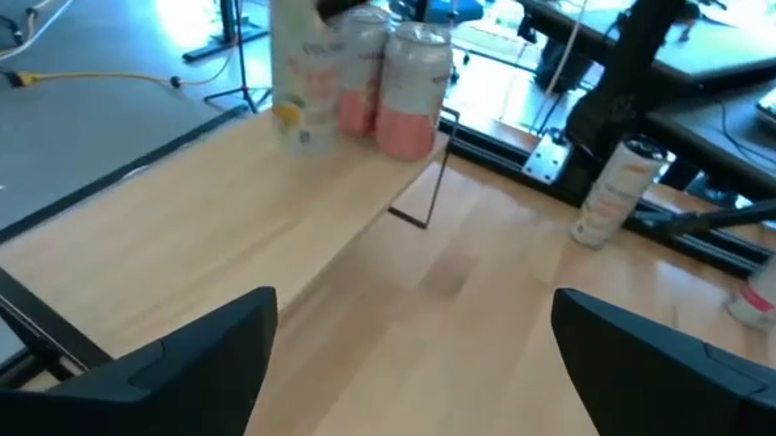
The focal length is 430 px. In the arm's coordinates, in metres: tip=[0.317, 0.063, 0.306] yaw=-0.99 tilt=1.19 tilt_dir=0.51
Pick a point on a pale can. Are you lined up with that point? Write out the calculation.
Pale can: pixel (365, 24)
Going straight down, the gripper lands: below the picture
Gap right in the picture ≈ -0.012 m
Gap up in the picture ≈ 0.348 m
Picture right, in the arm's axes = (cos(yaw), sin(yaw)) = (cos(-0.99), sin(-0.99)) = (0.549, -0.836)
Picture up, in the arm's axes = (-sin(yaw), cos(yaw)) = (0.836, 0.549)
Move = gap right × picture right + gap up × picture up = -0.012 × (0.549, -0.836) + 0.348 × (0.836, 0.549) = (0.284, 0.201) m
Target = tip + move = (0.317, 0.063) + (0.284, 0.201) = (0.601, 0.264) m
Length of the move = √(0.284² + 0.201²) = 0.348 m
Lined up (within 0.02 m)? 0.348 ≥ 0.02, so no
